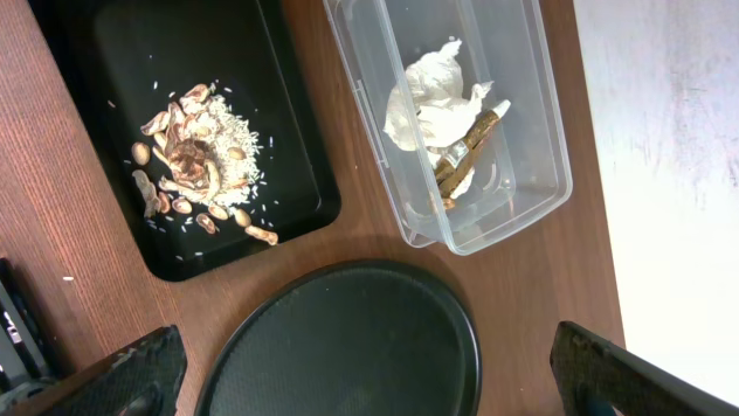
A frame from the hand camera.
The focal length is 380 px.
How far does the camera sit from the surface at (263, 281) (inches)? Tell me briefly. Maybe 16.0 inches.
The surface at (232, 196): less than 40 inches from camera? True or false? True
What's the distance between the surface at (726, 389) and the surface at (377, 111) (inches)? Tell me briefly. Estimated: 26.3 inches.
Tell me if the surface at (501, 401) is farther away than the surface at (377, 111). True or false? True
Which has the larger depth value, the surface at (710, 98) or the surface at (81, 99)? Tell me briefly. The surface at (710, 98) lies farther out.
